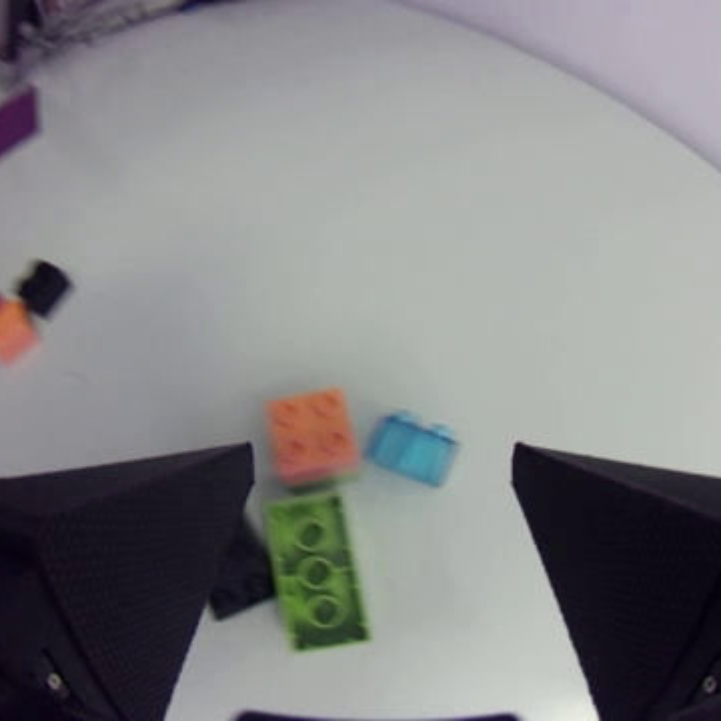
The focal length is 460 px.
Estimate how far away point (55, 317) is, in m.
0.242
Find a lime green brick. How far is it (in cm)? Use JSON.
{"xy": [311, 549], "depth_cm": 16.3}
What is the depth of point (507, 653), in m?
0.158
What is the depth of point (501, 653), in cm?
15.9
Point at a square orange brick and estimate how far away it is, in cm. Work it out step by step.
Pixel: (311, 427)
Edge pixels: (271, 445), (351, 429)
Size in the image = sqrt((351 - 271)^2 + (445 - 429)^2) = 82 px
True size ≈ 3.2 cm
Depth = focal length * true size / size in the image = 460 * 3.2 / 82 = 18.0 cm
